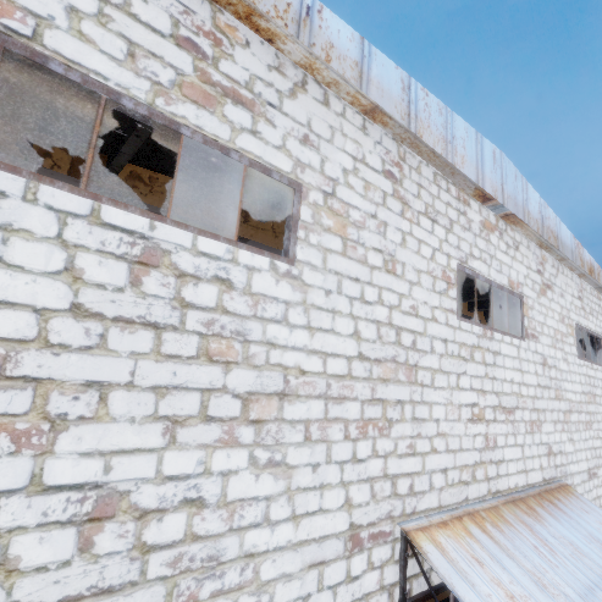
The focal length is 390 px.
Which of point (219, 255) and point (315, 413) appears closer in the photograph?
point (219, 255)

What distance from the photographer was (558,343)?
9.52 meters

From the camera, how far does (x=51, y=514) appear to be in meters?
2.91

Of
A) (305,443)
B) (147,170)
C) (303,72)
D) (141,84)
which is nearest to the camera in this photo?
(141,84)

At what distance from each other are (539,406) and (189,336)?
8.10 meters

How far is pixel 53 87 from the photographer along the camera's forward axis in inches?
241

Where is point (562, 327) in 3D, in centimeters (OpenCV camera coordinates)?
(700, 71, 984)

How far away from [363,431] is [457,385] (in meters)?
2.36

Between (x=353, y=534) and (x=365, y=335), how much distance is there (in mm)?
2367

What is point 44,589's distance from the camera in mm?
2833

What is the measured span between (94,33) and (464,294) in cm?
1396

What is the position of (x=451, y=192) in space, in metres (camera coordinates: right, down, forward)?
(2.80, -2.01, 7.00)

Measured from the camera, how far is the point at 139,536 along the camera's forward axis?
322 cm

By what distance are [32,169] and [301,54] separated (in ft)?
17.9

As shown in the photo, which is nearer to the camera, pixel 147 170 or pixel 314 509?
pixel 314 509

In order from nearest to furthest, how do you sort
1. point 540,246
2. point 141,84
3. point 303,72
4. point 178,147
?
point 141,84 < point 303,72 < point 178,147 < point 540,246

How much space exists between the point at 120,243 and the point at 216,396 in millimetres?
1584

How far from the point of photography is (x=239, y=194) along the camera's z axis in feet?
30.7

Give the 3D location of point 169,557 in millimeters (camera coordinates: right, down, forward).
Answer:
(-1066, 2107, 3324)

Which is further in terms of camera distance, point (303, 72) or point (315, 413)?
point (303, 72)

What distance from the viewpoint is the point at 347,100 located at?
5.43 meters

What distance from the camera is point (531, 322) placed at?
8593 mm

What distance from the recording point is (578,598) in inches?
194
